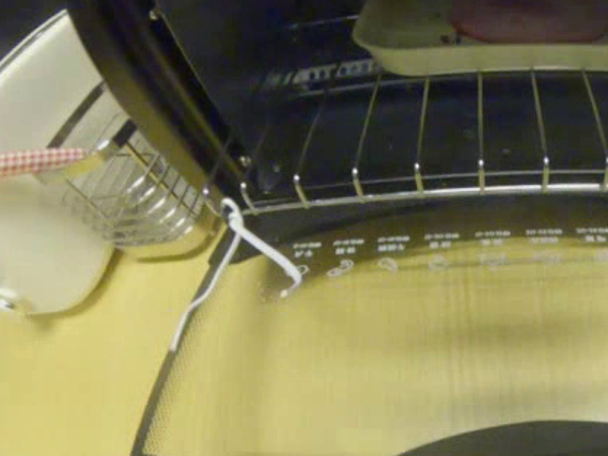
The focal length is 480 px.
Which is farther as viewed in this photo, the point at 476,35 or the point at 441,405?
the point at 476,35

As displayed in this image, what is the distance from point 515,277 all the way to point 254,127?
0.154 meters

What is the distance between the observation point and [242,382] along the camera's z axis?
0.218 metres

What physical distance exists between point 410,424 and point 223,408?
0.315ft

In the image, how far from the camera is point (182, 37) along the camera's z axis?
0.574ft

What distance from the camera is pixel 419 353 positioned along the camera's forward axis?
0.615 feet

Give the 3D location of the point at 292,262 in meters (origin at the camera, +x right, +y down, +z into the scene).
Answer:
(-0.006, 0.020, 0.246)

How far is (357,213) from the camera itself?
23.7 cm

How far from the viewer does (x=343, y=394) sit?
19.1 centimetres

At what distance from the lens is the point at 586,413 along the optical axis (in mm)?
141

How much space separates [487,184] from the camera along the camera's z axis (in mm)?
194

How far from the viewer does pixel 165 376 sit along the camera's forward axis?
0.246 meters

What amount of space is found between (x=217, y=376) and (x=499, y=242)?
0.159 meters

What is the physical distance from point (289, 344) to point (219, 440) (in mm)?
65

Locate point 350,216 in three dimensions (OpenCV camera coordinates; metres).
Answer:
(0.024, -0.006, 0.239)

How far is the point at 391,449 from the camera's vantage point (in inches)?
6.58

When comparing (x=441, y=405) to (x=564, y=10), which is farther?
(x=564, y=10)

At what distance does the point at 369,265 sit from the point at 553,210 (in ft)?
0.312

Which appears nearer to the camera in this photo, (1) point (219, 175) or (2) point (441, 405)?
(2) point (441, 405)

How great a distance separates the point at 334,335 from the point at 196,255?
0.122 metres

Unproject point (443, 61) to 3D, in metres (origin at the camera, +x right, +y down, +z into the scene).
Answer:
(0.061, -0.097, 0.217)
